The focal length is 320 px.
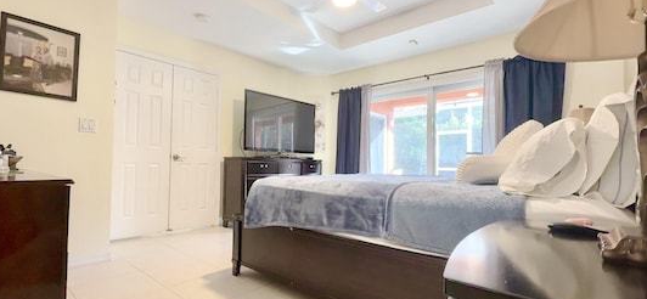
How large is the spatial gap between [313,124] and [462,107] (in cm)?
207

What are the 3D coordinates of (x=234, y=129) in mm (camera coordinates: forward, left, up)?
(4301, 1236, 271)

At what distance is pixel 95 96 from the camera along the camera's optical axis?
2.50 metres

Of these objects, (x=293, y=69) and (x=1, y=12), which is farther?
(x=293, y=69)

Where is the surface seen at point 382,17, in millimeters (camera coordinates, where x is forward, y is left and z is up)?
(3842, -670, 1537)

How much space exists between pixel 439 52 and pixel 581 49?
12.3 ft

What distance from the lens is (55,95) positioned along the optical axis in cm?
228

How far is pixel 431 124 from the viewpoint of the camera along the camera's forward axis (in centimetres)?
442

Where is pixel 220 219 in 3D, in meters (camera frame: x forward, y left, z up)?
(4.08, 1.36, -0.92)

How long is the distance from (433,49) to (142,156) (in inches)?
147

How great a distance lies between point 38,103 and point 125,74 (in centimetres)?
108

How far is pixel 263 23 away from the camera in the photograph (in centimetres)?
346

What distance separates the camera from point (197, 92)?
387 cm

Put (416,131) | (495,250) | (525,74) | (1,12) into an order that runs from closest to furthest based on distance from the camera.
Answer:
1. (495,250)
2. (1,12)
3. (525,74)
4. (416,131)

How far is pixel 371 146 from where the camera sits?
4898 millimetres

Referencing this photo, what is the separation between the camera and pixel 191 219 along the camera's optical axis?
376cm

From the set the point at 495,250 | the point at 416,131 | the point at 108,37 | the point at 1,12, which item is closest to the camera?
the point at 495,250

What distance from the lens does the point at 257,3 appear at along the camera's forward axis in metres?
3.15

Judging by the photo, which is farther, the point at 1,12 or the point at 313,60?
the point at 313,60

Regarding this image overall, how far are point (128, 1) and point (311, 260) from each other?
9.63 feet

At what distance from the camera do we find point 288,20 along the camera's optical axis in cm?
350

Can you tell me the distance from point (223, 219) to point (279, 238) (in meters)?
2.31

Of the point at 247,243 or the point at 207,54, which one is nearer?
the point at 247,243
